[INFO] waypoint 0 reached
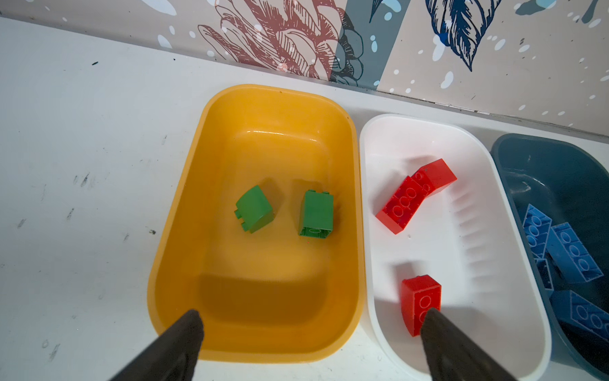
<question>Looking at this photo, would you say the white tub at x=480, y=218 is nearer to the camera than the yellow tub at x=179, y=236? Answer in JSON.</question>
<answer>{"answer": false}</answer>
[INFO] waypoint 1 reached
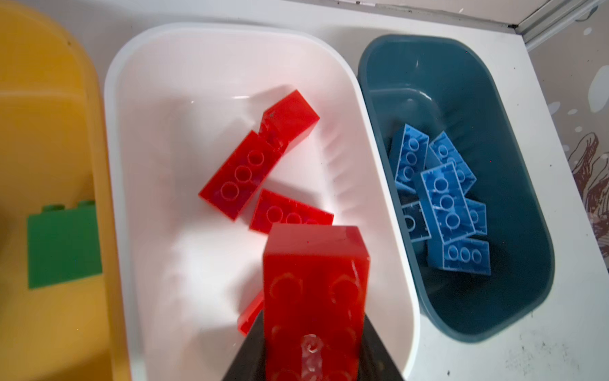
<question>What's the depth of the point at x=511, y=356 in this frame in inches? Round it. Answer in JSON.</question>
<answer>{"answer_in": 10}</answer>
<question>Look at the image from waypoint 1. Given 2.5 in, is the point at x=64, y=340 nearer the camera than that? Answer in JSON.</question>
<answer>{"answer": false}</answer>
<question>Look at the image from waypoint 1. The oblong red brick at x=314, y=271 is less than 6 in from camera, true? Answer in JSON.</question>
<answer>{"answer": true}</answer>
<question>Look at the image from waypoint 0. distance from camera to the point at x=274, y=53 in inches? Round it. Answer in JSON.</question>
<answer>{"answer_in": 15}</answer>
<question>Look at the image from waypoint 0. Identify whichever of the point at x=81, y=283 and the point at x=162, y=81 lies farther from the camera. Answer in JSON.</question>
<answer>{"answer": "point at x=162, y=81"}</answer>
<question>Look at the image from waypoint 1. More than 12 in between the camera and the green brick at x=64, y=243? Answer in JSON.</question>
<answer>{"answer": false}</answer>
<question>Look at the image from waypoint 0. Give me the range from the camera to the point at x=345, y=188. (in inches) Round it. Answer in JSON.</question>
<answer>{"answer_in": 10}</answer>
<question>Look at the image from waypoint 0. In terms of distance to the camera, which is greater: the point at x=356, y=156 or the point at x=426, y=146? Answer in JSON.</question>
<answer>{"answer": "point at x=426, y=146"}</answer>
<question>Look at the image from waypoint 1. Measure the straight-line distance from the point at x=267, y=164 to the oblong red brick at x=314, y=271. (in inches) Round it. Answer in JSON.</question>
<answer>{"answer_in": 5}</answer>
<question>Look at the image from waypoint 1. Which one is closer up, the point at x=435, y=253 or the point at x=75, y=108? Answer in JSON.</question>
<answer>{"answer": "point at x=75, y=108"}</answer>
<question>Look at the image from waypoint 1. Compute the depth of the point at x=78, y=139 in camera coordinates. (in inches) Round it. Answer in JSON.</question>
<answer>{"answer_in": 7}</answer>
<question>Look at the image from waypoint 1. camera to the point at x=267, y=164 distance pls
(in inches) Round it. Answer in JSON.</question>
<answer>{"answer_in": 7}</answer>
